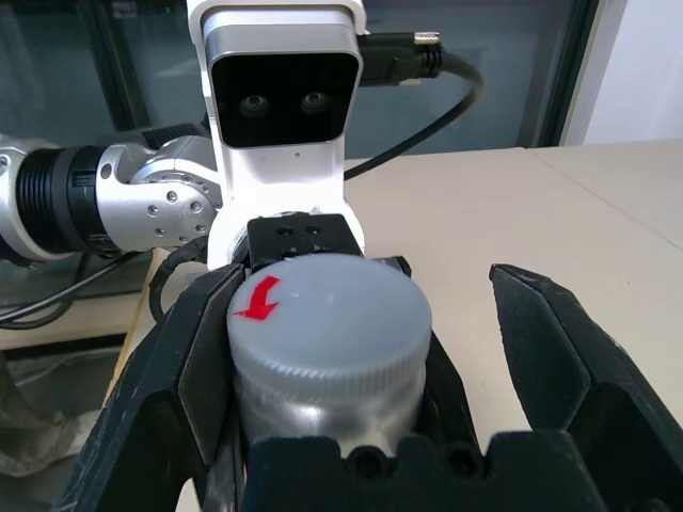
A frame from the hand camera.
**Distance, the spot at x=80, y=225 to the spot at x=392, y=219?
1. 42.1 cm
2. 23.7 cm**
1

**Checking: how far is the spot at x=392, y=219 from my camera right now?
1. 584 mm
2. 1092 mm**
1

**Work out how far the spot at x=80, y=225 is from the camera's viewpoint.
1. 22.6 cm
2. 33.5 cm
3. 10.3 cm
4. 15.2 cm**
1

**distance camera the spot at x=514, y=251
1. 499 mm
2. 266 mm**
1

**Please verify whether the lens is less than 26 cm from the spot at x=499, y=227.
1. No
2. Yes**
1

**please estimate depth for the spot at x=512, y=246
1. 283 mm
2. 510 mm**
2

